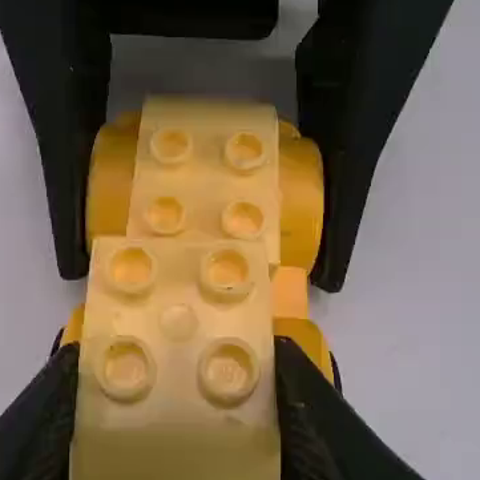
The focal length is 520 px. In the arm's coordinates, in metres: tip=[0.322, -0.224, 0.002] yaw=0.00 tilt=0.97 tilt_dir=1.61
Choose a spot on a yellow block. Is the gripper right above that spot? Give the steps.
Yellow block: at (177, 380)
Going straight down, the gripper lands at: (177, 368)
Error right in the image ≈ 0.001 m
Error up in the image ≈ -0.003 m
Image right, in the arm's axes = (cos(yaw), sin(yaw)) = (cos(0.00), sin(0.00)) = (1.000, 0.000)
Image up, in the arm's axes = (-sin(yaw), cos(yaw)) = (0.000, 1.000)
Move = error right × image right + error up × image up = 0.001 × (1.000, 0.000) + (-0.003) × (0.000, 1.000) = (0.001, -0.003) m
New position = tip + move = (0.322, -0.224) + (0.001, -0.003) = (0.323, -0.227) m
Length of the move = √(0.001² + (-0.003)²) = 0.003 m
Lined up (within 0.02 m)? 0.003 < 0.02, so yes
